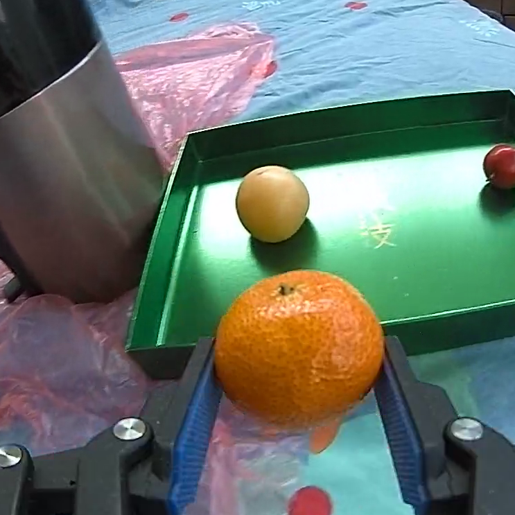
Operator: Which way should the camera turn, right or left, for the kettle to leave the frame before whatever is at the centre of the current view does?
Robot: right
Operator: Suppose the kettle were placed in the mandarin at (299, 344)'s spot. Would it appear smaller in the camera image than it does now?
Robot: no
Operator: Along the camera's left-right direction, which way would the kettle have to move to get closer to the small red fruit at (505, 166): right or left?
Robot: right
Operator: Suppose a haze effect is added that grows stronger toward the bottom of the picture; which of the mandarin at (299, 344) or the small red fruit at (505, 166) looks hazier?
Robot: the mandarin
Operator: To touch the mandarin at (299, 344), would the camera have to travel farther than the pale yellow fruit at (273, 204) is from it?
Robot: no
Operator: If this photo were cropped to just its left half, would most of the small red fruit at (505, 166) survive the crop?
Robot: no
